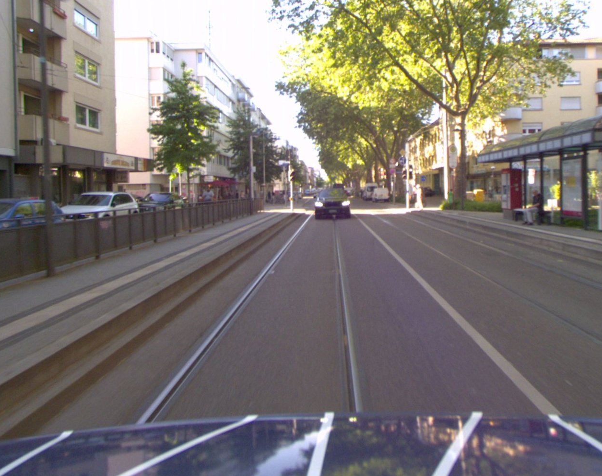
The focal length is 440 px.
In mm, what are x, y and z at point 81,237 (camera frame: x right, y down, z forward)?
(-4008, -38, 8406)

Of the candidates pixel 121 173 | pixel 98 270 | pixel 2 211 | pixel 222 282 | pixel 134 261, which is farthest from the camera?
pixel 121 173

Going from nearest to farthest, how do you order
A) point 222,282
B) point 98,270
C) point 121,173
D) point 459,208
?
point 222,282, point 98,270, point 459,208, point 121,173

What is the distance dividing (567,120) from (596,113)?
10.1 feet

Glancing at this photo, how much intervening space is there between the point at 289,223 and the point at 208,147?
11.8 metres

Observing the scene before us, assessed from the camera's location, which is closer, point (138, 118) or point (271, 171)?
point (138, 118)

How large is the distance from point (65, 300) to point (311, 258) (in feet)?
19.2

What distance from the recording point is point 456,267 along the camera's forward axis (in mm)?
9331

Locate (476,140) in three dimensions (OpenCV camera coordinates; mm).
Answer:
(22781, -12609, 53965)

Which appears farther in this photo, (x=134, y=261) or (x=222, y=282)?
(x=134, y=261)

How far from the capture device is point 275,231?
647 inches

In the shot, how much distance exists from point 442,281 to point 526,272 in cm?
207

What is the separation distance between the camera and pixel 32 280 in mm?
7087

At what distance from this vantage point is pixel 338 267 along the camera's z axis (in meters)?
9.79

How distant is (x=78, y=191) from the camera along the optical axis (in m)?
28.0

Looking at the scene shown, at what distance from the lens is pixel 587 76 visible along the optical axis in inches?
1674

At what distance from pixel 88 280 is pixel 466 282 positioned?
6425 mm

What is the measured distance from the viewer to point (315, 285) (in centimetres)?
789

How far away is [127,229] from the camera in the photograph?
10.2 meters

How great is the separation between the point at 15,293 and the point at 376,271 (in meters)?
6.10

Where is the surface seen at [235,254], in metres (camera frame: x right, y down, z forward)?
(-1.42, 0.33, 9.90)

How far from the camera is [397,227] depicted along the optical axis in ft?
61.4

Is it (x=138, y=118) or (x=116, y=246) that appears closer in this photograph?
(x=116, y=246)
